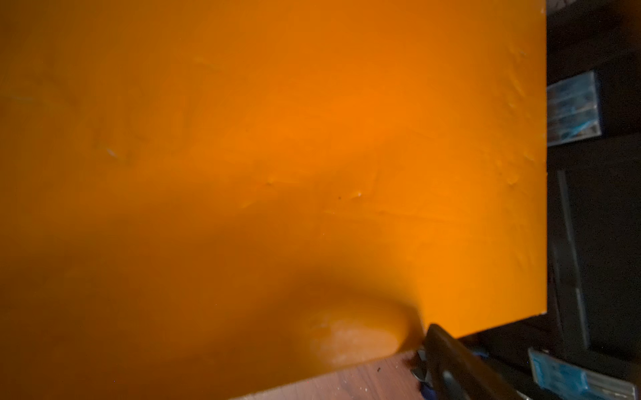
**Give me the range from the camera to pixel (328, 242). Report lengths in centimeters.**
8.5

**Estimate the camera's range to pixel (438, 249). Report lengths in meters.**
0.106

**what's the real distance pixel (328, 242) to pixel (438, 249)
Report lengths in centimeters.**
5.8

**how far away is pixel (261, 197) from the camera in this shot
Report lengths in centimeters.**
7.5

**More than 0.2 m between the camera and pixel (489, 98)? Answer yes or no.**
no

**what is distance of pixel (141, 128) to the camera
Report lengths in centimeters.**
6.3

